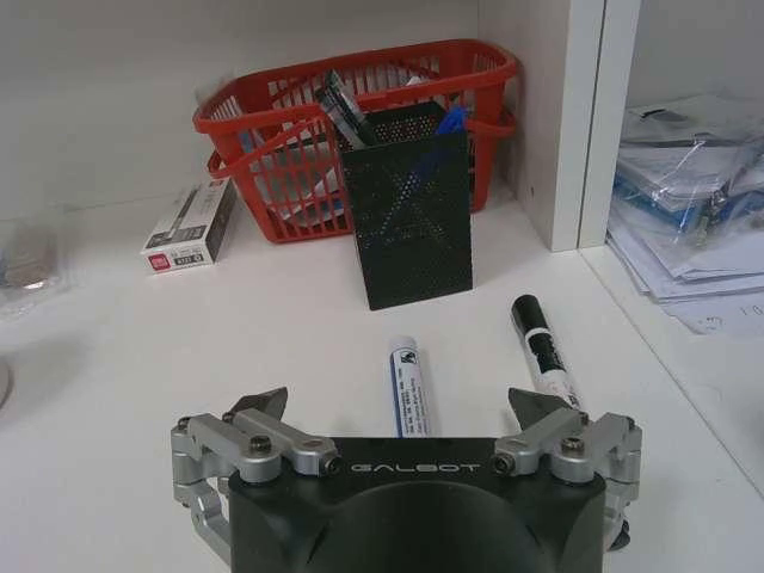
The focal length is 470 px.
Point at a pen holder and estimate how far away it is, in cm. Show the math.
Position in the image: (406, 215)
Endpoints: (354, 227), (470, 205)
Size in the image = √((470 - 354)² + (227 - 205)²) = 118 px
Physical size ≈ 7.1 cm
Depth = focal length · physical size / size in the image = 470 · 7.1 / 118 = 28.3 cm
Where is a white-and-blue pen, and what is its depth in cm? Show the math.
Position in the image: (406, 384)
Endpoints: (391, 389), (423, 386)
Size in the image = √((423 - 391)² + (389 - 386)²) = 32 px
Physical size ≈ 1.6 cm
Depth = focal length · physical size / size in the image = 470 · 1.6 / 32 = 23.5 cm
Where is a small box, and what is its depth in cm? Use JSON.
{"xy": [191, 221], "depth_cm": 42.5}
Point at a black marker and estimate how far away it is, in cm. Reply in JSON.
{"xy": [543, 350], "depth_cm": 24.6}
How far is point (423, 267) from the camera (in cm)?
30.1
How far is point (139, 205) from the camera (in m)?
0.54
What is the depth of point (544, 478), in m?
0.12
